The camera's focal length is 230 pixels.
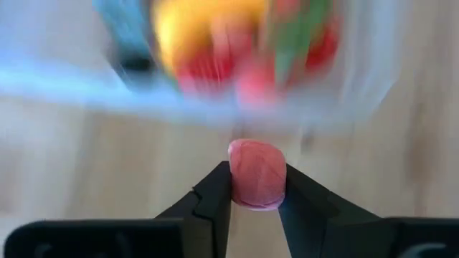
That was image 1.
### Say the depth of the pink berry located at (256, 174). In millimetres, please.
88 millimetres.

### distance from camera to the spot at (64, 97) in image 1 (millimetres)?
The camera is 155 millimetres from the spot at (64, 97) in image 1.

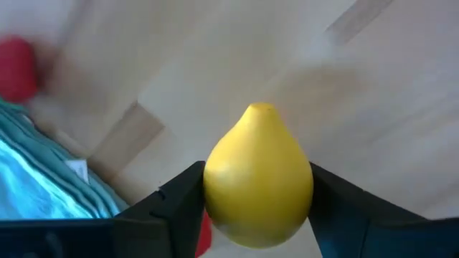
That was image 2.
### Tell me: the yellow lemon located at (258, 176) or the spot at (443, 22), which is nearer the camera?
The nearer one is the yellow lemon located at (258, 176).

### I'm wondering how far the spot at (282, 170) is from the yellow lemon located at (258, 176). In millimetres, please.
approx 9 millimetres

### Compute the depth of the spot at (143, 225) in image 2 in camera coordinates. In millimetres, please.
Maybe 47 millimetres.

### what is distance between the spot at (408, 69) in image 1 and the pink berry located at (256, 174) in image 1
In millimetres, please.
Looks like 132 millimetres.

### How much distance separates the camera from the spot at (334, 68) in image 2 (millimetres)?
I'd say 117 millimetres.

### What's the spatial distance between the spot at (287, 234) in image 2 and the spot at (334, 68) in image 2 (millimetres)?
Around 83 millimetres, point to point.

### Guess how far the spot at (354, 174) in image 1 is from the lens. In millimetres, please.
Looks like 138 millimetres.

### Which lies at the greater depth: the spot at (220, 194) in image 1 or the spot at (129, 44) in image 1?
The more distant is the spot at (129, 44) in image 1.

